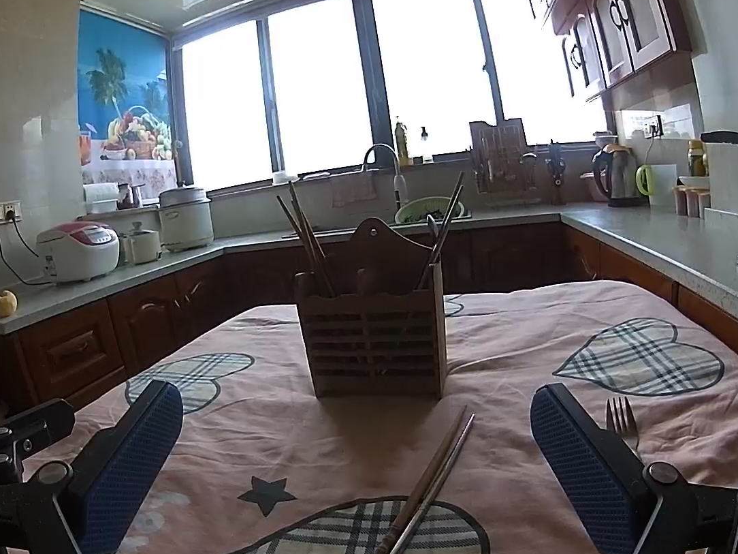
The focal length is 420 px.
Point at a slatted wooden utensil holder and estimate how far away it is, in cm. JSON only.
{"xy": [380, 336], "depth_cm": 42.2}
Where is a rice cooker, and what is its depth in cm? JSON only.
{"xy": [78, 251], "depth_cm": 124.1}
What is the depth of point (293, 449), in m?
0.351
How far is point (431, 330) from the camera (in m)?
0.406
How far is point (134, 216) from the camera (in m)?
1.964
